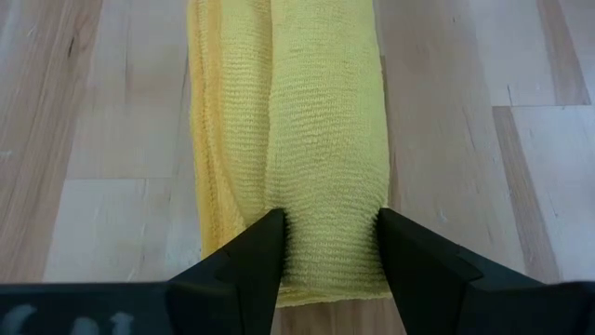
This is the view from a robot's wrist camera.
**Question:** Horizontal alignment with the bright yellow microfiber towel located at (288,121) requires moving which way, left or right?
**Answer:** left

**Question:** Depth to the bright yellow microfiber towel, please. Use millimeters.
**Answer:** 107 mm

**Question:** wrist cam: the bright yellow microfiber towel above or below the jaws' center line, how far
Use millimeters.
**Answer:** up 35 mm

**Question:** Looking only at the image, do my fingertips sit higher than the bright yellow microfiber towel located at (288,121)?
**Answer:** no

